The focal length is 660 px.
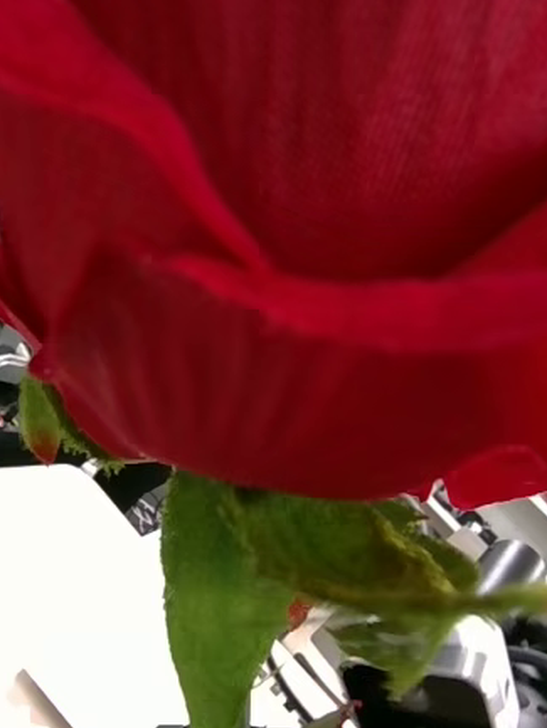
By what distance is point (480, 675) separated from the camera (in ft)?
0.51

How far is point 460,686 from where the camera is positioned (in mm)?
156

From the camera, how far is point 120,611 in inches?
30.41

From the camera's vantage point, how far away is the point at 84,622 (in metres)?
0.70

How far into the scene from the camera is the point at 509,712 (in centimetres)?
17.4

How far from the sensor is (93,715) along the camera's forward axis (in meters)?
0.57

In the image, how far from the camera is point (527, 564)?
0.34m
